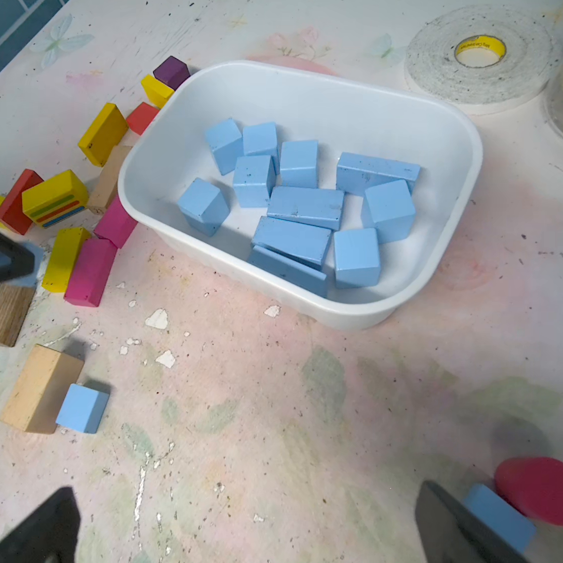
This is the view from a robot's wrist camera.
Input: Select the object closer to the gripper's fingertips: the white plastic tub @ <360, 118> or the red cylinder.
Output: the red cylinder
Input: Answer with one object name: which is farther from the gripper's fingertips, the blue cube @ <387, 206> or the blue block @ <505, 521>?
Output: the blue cube
